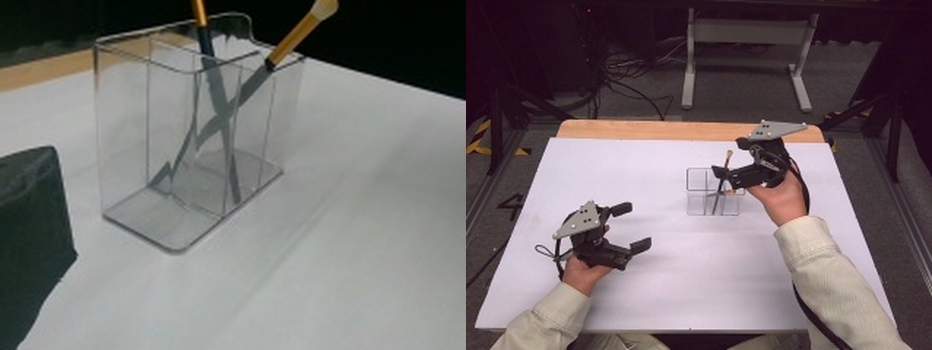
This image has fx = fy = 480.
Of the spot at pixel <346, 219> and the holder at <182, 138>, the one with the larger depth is the spot at pixel <346, 219>.
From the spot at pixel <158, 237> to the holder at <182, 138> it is 6.4cm.
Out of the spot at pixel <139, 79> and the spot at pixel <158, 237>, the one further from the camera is the spot at pixel <158, 237>.
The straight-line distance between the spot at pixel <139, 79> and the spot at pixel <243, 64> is 5.2cm.
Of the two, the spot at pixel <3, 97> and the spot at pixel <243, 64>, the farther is the spot at pixel <3, 97>.
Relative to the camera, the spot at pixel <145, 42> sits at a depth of 26.1cm.
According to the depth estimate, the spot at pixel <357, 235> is 28.9cm from the camera.
